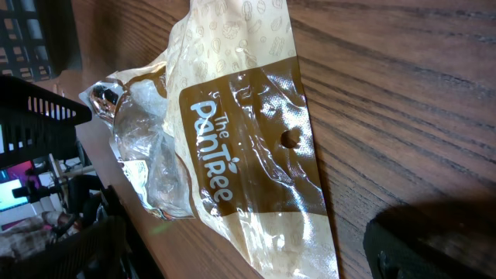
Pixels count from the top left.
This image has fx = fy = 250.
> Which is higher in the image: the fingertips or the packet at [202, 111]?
In the image, the packet at [202, 111] appears higher than the fingertips.
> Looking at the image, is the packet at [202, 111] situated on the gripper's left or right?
Looks like left.
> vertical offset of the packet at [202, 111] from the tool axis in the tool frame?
3.1 centimetres up in the wrist view.
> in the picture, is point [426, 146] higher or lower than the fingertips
In the picture, point [426, 146] appears higher than the fingertips.
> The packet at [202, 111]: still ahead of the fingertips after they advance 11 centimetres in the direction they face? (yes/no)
No
